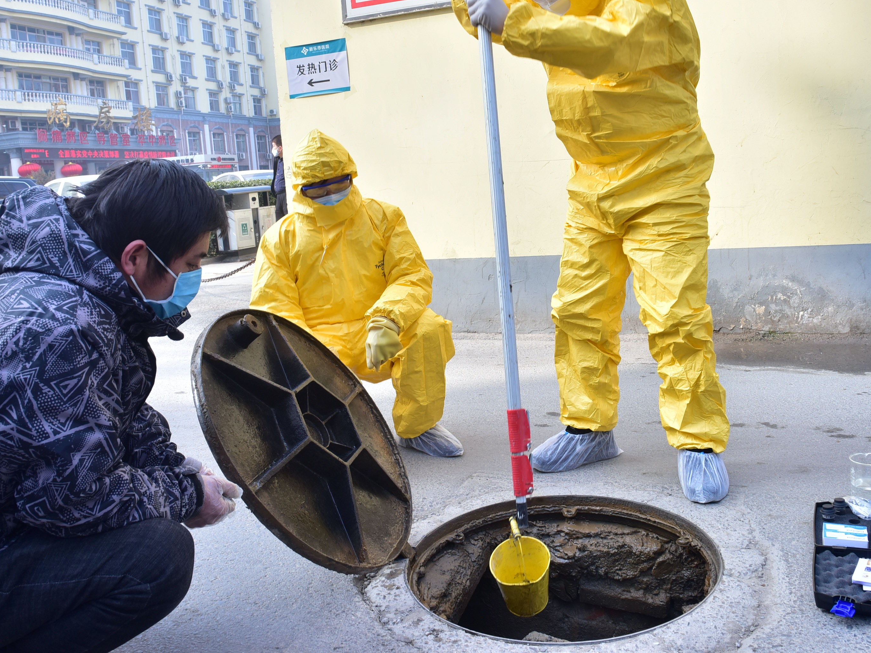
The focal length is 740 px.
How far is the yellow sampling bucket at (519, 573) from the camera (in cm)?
206.2
